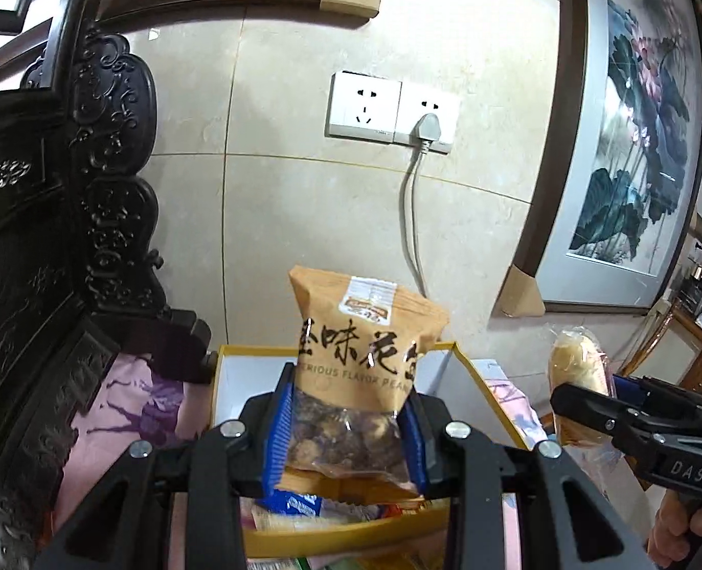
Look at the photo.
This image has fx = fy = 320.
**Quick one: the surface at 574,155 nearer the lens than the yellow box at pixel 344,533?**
no

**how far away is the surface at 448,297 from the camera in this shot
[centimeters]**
around 52.1 cm

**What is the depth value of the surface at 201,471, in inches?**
around 2.3 in

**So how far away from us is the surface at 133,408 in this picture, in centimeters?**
around 34.5 cm

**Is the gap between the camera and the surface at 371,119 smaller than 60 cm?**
yes

